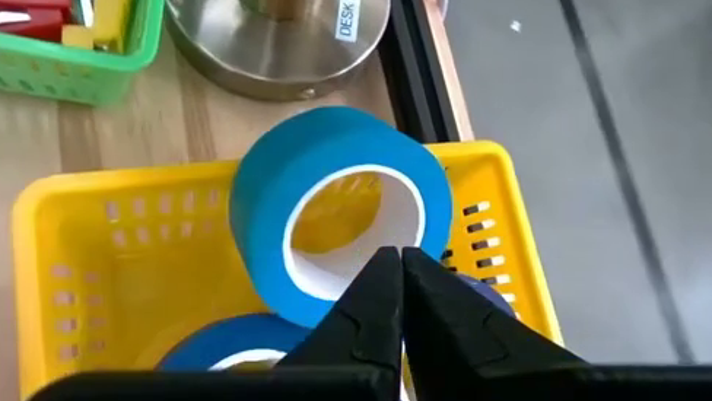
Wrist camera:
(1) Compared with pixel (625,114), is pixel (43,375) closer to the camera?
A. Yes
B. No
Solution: A
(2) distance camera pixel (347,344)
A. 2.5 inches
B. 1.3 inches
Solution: A
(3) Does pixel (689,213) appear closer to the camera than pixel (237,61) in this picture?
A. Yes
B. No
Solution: B
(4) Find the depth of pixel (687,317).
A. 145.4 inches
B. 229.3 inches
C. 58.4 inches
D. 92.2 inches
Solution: C
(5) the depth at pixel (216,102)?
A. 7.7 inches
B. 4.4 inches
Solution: A
